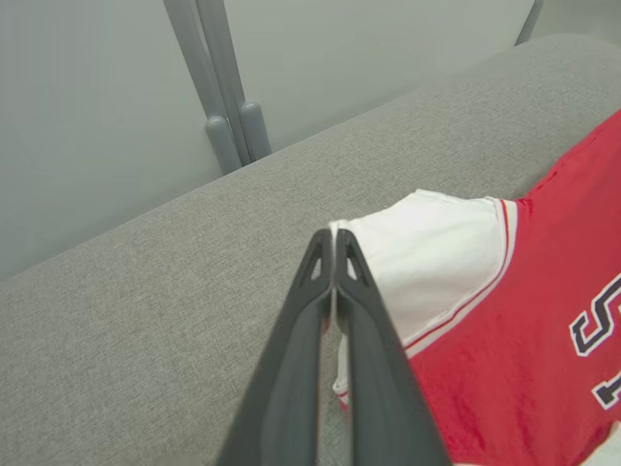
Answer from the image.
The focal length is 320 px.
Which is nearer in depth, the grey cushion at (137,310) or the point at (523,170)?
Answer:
The grey cushion at (137,310)
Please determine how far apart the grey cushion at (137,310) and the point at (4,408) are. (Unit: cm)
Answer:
9.8 cm
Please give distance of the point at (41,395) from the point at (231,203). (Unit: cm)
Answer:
18.9 cm
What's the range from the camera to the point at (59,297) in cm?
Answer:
24.9 cm
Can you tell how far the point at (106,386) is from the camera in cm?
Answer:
20.4 cm
